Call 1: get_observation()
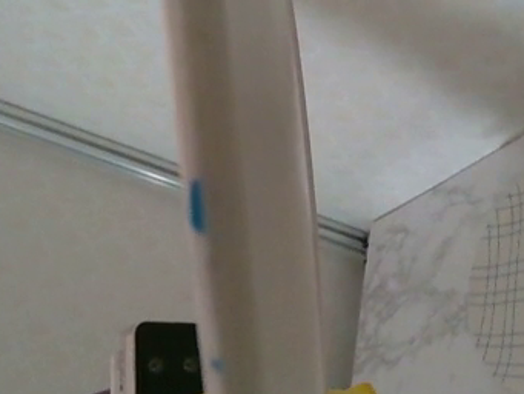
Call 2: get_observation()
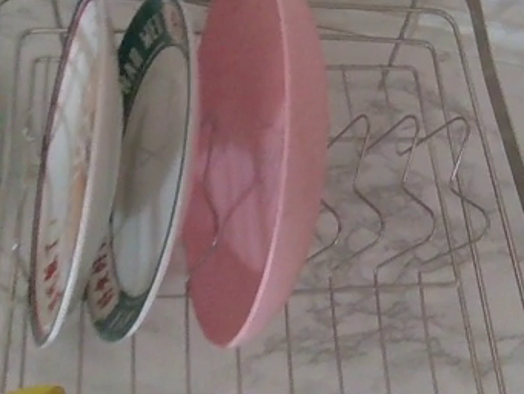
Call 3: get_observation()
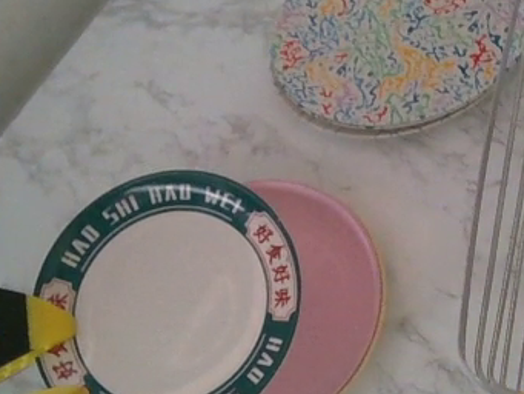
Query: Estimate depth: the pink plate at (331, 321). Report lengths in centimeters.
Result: 44.2 centimeters
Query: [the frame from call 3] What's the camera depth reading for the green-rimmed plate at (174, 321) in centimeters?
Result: 40.7 centimeters
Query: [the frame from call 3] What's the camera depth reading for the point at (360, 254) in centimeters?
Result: 45.0 centimeters
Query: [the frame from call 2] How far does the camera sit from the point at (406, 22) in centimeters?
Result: 44.3 centimeters
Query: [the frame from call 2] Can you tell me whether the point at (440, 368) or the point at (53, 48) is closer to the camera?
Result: The point at (440, 368)
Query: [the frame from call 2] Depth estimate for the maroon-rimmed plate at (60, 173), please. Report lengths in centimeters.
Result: 37.9 centimeters
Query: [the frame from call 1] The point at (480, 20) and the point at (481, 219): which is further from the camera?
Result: The point at (481, 219)
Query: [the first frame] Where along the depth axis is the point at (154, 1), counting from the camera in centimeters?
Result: 63.0 centimeters
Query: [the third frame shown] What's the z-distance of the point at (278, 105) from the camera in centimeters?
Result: 58.9 centimeters
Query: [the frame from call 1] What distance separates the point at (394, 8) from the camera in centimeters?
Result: 57.5 centimeters
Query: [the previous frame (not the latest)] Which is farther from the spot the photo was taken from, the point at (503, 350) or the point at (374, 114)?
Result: The point at (374, 114)
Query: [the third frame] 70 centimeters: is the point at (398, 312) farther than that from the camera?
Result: No
